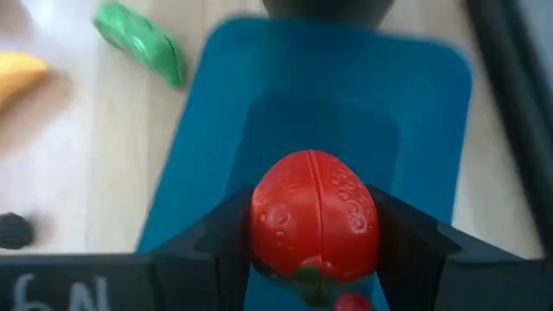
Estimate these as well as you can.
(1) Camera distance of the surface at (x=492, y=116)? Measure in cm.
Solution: 18.5 cm.
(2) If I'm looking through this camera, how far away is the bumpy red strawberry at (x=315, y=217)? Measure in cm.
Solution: 8.1 cm.
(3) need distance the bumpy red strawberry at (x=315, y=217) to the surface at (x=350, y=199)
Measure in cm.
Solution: 1.2 cm.
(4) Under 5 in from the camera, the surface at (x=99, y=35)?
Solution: No.
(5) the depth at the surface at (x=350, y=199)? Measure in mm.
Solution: 84 mm.
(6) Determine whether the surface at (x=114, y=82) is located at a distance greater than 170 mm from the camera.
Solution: Yes.
